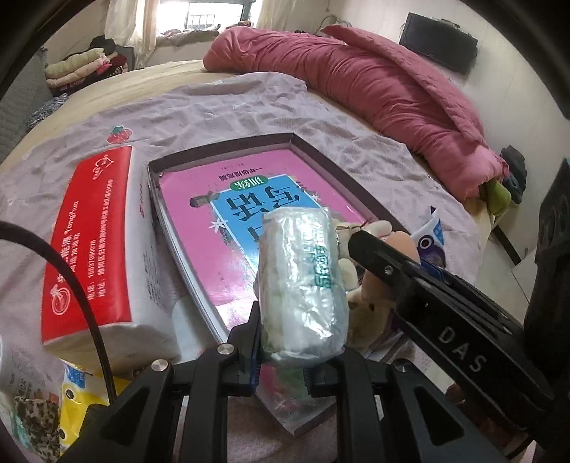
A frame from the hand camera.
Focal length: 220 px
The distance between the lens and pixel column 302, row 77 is 25.7 inches.
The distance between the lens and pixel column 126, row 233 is 4.2 inches.
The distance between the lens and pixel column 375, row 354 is 6.1 inches.
